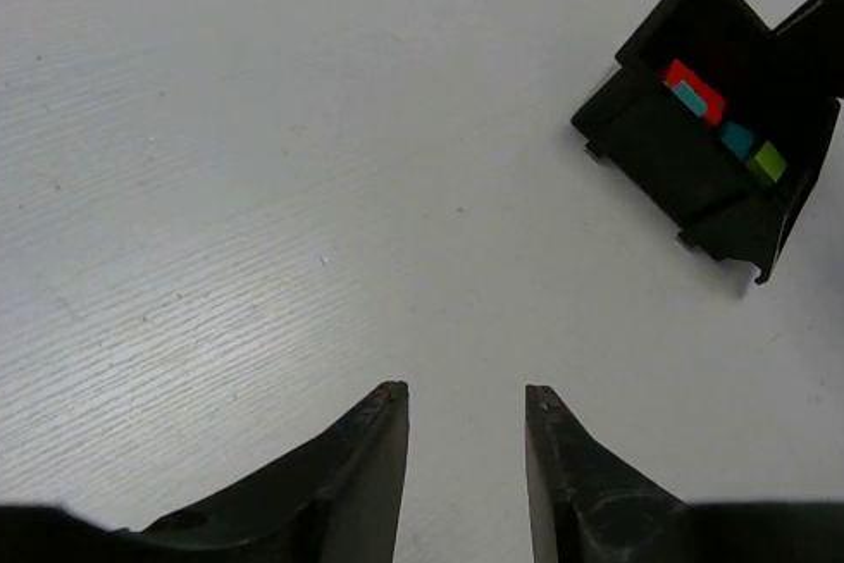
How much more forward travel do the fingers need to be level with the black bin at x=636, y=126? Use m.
About 0.28m along the axis.

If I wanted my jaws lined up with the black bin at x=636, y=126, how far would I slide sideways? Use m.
Something like 0.10m to the right.

